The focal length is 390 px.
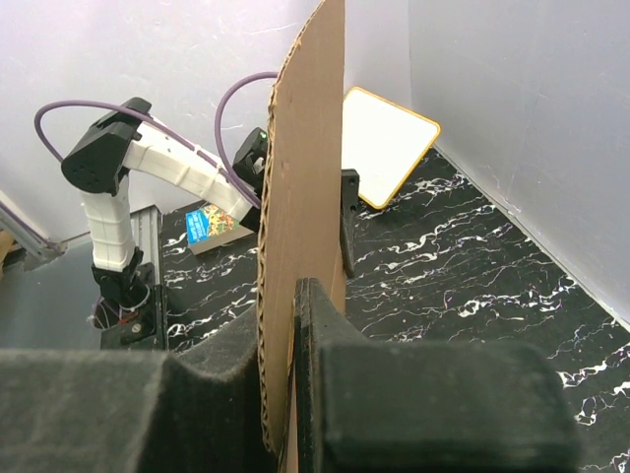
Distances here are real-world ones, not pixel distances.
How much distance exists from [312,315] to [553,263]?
2.346 feet

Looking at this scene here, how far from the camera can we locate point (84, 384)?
0.103 ft

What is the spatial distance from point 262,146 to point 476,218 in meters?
0.494

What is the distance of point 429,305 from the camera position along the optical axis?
66.7 centimetres

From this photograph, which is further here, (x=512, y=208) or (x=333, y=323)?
(x=512, y=208)

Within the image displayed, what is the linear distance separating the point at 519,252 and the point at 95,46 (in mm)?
897

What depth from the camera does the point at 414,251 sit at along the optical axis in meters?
0.752

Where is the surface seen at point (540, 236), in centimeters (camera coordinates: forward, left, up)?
(71.1, -41.7, 0.6)

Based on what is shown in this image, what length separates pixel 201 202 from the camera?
3.287 ft

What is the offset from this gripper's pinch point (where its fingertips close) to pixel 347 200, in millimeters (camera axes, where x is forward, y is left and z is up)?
(323, -47, 65)

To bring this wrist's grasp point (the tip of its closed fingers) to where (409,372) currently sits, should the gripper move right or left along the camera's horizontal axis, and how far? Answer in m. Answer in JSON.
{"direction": "right", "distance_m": 0.016}

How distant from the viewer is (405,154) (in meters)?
0.811

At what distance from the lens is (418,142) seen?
2.614ft

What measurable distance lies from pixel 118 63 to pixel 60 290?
1.710 ft

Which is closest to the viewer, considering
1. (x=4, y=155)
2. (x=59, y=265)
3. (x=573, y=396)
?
(x=573, y=396)

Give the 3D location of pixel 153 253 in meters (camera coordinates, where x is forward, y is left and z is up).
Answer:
(0.906, 0.382, -0.032)

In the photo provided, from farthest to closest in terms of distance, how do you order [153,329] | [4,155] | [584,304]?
[4,155] > [153,329] > [584,304]

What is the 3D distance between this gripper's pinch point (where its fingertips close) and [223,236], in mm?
744

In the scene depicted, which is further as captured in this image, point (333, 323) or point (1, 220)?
point (1, 220)

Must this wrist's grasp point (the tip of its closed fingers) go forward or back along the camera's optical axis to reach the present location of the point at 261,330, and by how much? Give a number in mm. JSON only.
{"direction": "back", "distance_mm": 64}

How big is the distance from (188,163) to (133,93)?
0.440 metres

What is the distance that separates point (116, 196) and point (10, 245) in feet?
2.081

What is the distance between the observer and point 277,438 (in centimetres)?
9.2

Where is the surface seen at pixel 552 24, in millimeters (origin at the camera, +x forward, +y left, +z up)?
(556, -344, 313)

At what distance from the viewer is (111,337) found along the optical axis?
756mm

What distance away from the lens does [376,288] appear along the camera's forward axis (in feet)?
2.338

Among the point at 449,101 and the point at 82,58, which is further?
the point at 449,101
